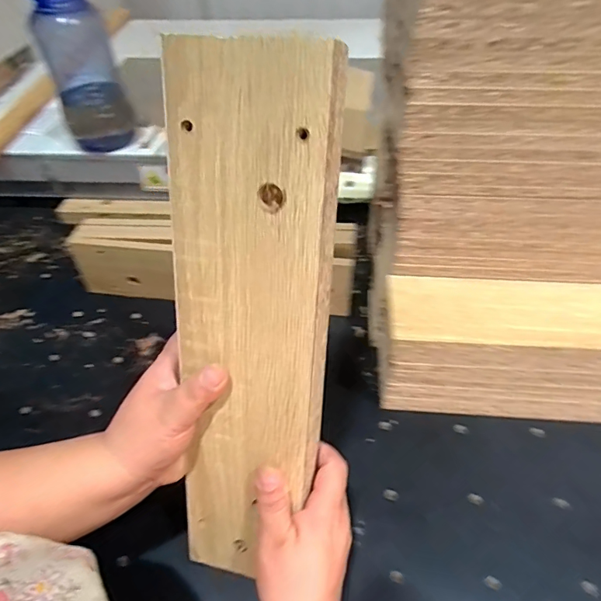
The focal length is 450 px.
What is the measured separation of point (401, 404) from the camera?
0.509 meters

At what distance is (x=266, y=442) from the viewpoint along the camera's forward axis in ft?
1.015

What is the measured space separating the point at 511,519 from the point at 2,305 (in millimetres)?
706

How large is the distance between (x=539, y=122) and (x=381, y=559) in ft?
1.340

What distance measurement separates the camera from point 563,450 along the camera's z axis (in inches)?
18.85

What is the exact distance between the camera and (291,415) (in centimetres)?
29.5

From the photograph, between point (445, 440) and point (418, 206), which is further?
point (445, 440)

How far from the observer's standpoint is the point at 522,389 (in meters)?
0.474

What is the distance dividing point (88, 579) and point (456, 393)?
377mm

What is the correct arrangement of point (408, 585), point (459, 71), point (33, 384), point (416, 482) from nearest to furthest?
point (459, 71) < point (408, 585) < point (416, 482) < point (33, 384)

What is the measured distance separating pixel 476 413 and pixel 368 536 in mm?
181

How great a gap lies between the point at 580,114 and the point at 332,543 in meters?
0.387

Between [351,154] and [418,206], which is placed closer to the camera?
[418,206]

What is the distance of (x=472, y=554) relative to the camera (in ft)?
1.360

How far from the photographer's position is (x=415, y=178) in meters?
0.423

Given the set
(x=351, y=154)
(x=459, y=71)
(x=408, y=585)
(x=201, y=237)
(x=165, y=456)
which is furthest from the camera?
(x=351, y=154)

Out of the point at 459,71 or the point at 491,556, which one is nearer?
the point at 459,71

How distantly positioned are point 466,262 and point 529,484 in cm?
23.6

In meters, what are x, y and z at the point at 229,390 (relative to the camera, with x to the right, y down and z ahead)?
(-0.047, 0.060, 0.302)

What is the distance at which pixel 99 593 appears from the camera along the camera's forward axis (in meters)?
0.250

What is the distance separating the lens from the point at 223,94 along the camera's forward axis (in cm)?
23.6

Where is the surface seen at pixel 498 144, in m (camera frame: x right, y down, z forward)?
(0.172, -0.137, 0.394)

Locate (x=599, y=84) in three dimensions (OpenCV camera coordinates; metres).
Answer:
(0.238, -0.172, 0.359)
